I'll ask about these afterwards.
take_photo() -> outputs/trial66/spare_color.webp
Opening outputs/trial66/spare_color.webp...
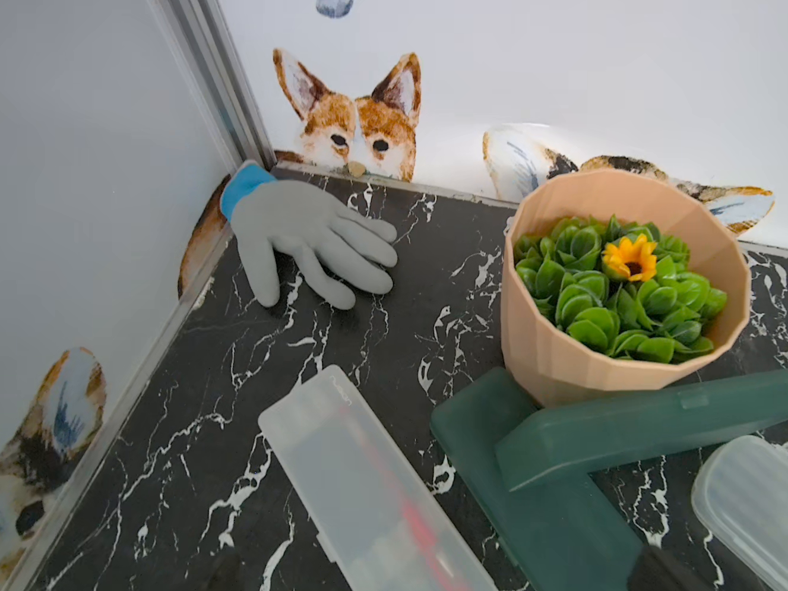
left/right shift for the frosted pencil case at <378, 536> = left 1.5 in
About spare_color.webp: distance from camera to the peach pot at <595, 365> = 8.1 in
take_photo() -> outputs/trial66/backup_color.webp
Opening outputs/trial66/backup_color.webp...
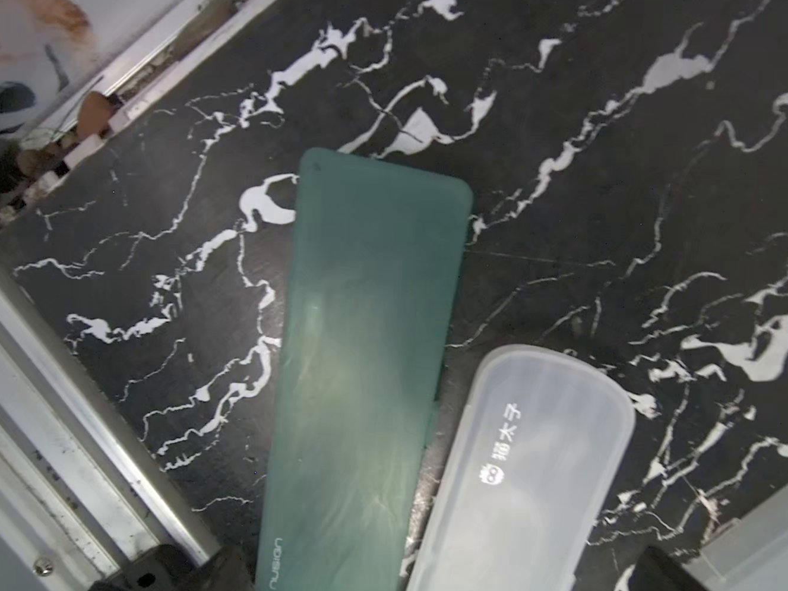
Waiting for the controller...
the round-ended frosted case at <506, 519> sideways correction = right 1.2 in
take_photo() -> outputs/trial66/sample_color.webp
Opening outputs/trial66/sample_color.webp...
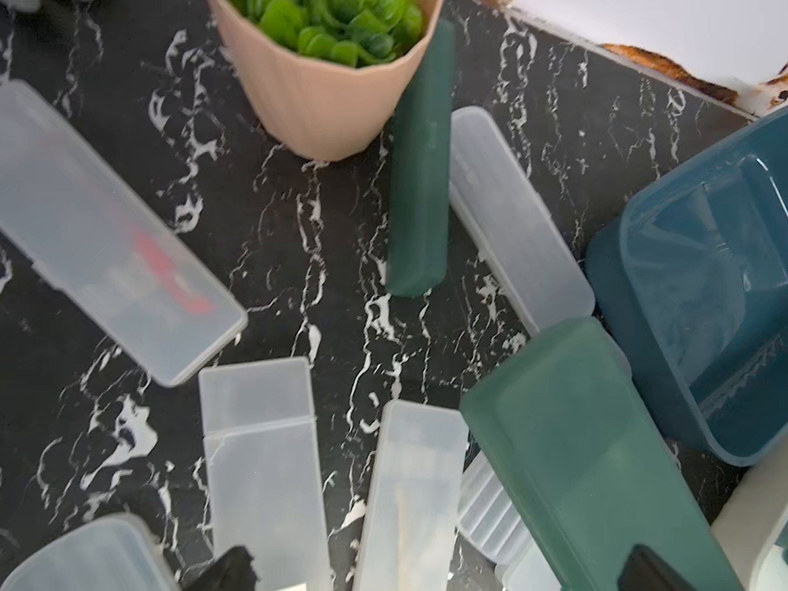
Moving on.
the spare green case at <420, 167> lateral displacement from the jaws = left 0.6 in
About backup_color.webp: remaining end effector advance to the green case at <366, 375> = 3.3 in
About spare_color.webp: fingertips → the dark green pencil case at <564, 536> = 7.1 in
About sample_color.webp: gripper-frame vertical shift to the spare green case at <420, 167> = up 2.5 in
